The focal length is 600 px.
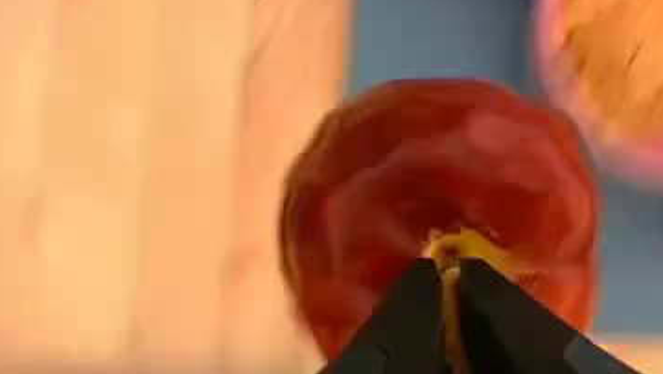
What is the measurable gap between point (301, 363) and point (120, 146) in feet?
0.490

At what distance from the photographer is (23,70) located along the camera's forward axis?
0.314m

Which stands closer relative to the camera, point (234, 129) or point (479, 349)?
point (479, 349)

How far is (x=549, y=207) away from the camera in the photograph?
0.115m

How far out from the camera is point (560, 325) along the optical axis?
0.075 m

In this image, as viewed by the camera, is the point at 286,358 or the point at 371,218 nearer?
the point at 371,218

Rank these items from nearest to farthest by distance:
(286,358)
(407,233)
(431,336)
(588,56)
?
(431,336) < (407,233) < (588,56) < (286,358)

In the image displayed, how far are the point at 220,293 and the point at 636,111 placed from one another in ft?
0.806

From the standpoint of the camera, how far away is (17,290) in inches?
12.53

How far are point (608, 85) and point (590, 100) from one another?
0.040ft

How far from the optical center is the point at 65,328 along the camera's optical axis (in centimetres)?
32.1

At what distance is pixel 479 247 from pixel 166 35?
0.251 meters

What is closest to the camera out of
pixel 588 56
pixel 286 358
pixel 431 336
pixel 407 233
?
pixel 431 336

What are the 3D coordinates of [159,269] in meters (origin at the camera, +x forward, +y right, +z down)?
(0.324, -0.088, 0.043)

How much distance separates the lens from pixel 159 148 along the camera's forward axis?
32.1cm

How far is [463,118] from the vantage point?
0.392 ft

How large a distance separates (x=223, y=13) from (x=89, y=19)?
6.6cm

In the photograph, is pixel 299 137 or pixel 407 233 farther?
pixel 299 137

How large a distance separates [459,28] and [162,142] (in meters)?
0.172

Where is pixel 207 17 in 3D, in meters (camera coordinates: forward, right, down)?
(0.320, -0.064, -0.089)

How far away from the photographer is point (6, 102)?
0.314 m

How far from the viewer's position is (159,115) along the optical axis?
0.320 meters

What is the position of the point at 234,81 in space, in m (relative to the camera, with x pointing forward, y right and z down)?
(0.323, -0.050, -0.055)
